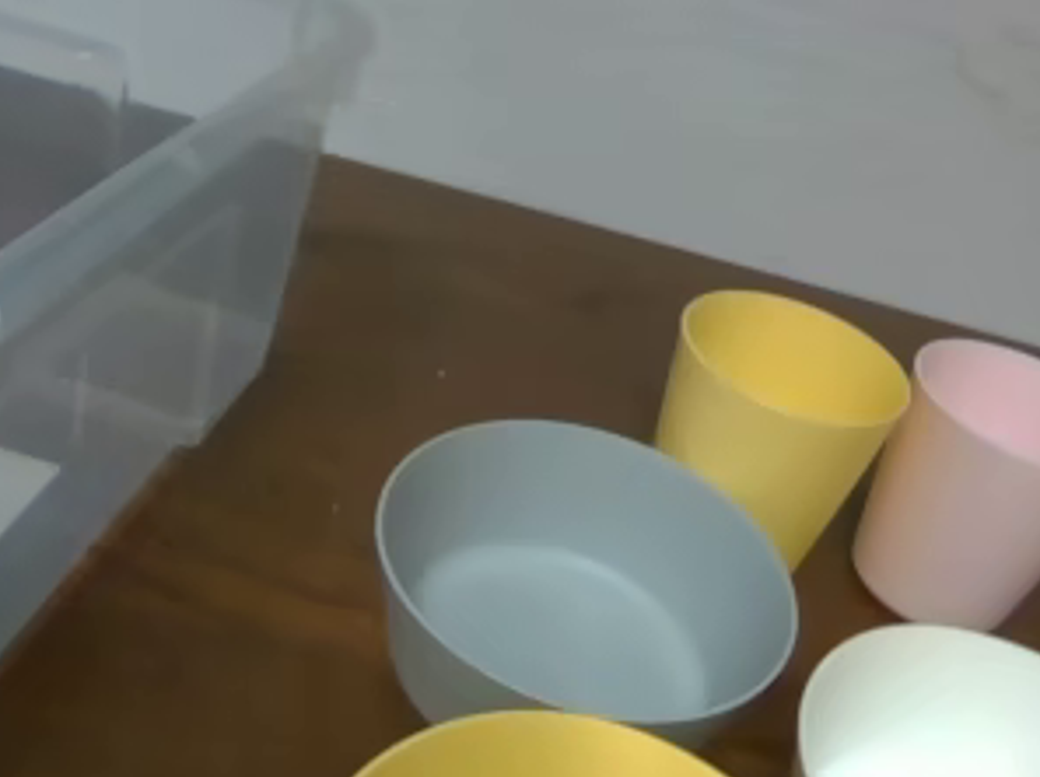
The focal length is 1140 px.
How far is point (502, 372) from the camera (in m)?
0.47
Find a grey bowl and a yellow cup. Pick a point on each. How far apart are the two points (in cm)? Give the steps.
Grey bowl: pixel (583, 572), depth: about 37.0 cm
Yellow cup: pixel (782, 344), depth: about 39.3 cm
Offset in the image plane: about 10.3 cm
Depth offset = 39.3 - 37.0 = 2.3 cm
Distance = sqrt(offset in the image plane^2 + depth offset^2) = sqrt(10.3^2 + 2.3^2) = 10.6 cm
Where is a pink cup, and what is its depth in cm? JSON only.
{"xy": [1010, 456], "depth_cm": 34.2}
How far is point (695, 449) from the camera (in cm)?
36.0
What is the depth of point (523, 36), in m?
0.57
